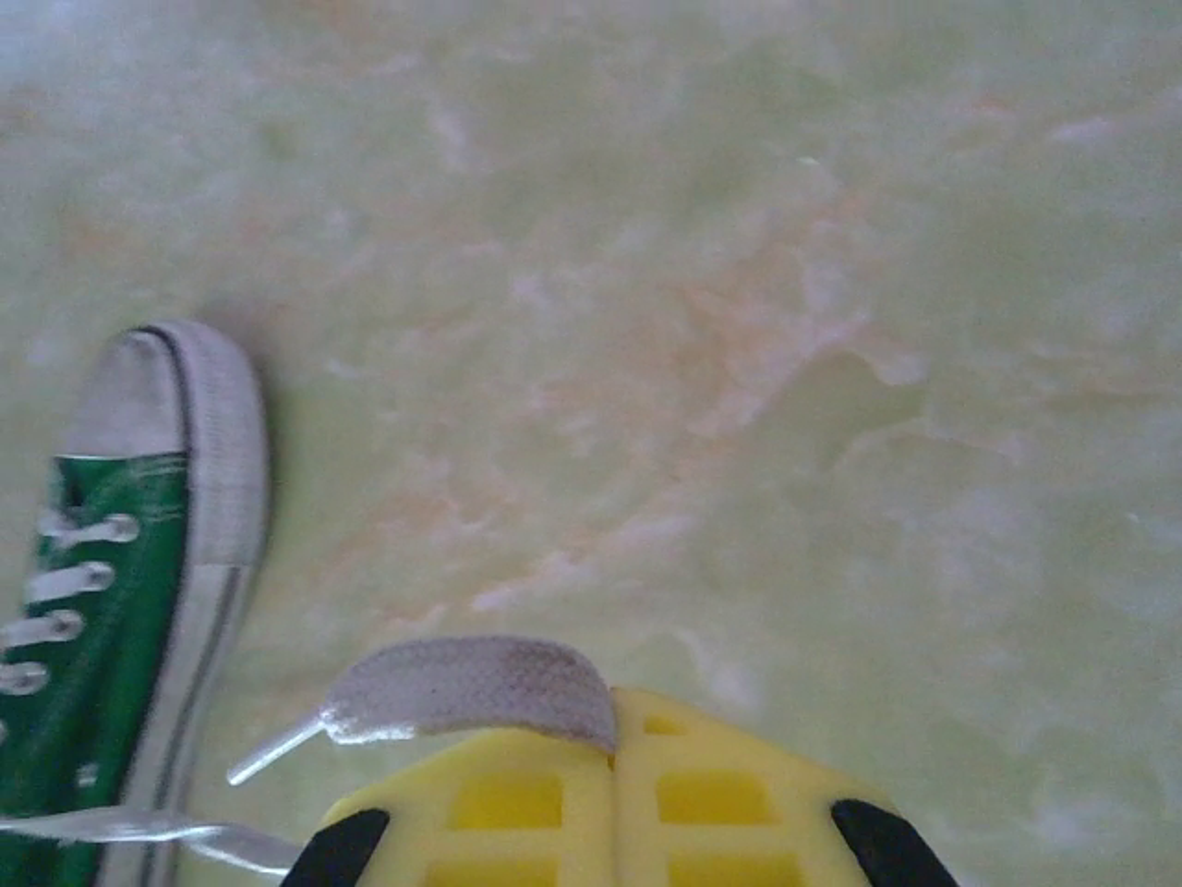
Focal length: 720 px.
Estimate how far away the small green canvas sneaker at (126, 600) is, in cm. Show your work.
Real size ≈ 16.0 cm
Opposite edges: (60, 812), (212, 331)
Apparent size = sqrt((212 - 60)^2 + (812 - 331)^2) = 504 px
Distance = focal length * real size / apparent size = 720 * 16.0 / 504 = 22.9 cm
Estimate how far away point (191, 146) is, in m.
0.33
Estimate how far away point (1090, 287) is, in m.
0.18
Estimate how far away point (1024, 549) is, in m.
0.17
